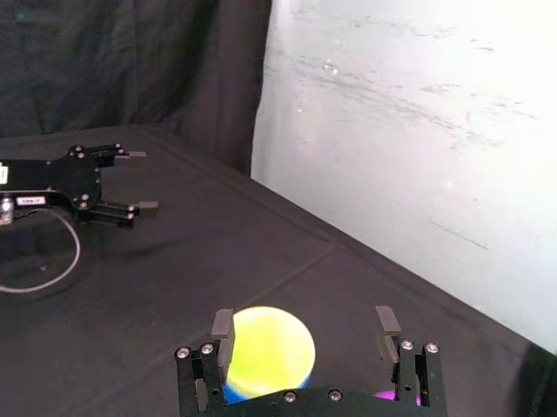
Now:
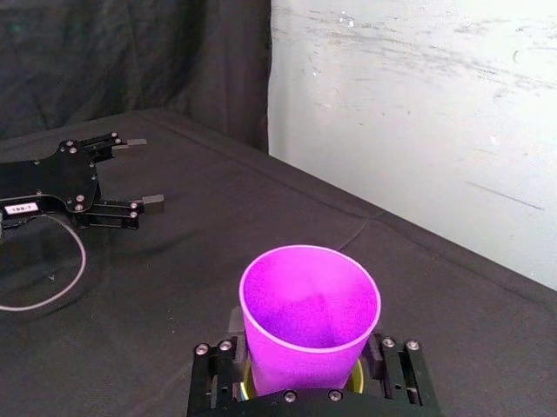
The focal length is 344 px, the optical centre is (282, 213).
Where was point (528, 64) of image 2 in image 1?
[478, 124]
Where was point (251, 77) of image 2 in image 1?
[242, 107]
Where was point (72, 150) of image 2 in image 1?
[80, 155]
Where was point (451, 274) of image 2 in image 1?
[400, 294]
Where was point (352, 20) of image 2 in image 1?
[335, 68]
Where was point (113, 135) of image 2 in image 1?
[117, 145]
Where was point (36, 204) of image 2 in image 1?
[45, 198]
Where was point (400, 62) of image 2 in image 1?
[375, 109]
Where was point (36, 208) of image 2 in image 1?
[43, 201]
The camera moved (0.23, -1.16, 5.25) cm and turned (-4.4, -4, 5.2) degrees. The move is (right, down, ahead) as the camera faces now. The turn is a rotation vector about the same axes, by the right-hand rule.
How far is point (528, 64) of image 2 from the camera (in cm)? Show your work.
In image 1: (478, 124)
Lens distortion: small
Without the rotation = (478, 124) rotated by (4.4, 4, -5.2) degrees = (506, 71)
Disparity in x = 506 - 528 = -22 px
Pixels from centre = 506 - 282 = 224 px
Depth = (focal length * move right - pixels from centre * move ahead) / disparity = (344 * 0.23 - 224 * 5.25) / (-22) = (79.12 - 1176) / (-22) = -1096.88 / (-22) = 49.9 cm
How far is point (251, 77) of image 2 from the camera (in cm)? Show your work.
In image 1: (242, 107)
Lens distortion: small
Without the rotation = (242, 107) rotated by (4.4, 4, -5.2) degrees = (255, 81)
Disparity in x = 255 - 251 = 4 px, too small to triangulate
Estimated depth ~ 75.7 cm
